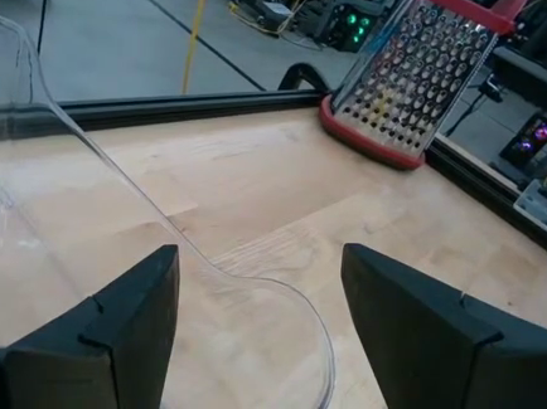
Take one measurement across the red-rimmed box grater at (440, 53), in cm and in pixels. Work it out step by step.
Physical size: about 11.9 cm
Opposite edges: (388, 18), (473, 75)
Size in the image = sqrt((473 - 388)^2 + (75 - 18)^2) = 102 px
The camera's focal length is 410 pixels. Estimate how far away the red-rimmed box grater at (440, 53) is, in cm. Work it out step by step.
Distance = focal length * physical size / size in the image = 410 * 11.9 / 102 = 47.8 cm
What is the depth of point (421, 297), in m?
0.072
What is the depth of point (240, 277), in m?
0.289
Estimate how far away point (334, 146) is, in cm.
52.5
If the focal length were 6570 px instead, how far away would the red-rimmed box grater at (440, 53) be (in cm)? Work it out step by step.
Distance = focal length * physical size / size in the image = 6570 * 11.9 / 102 = 766.5 cm
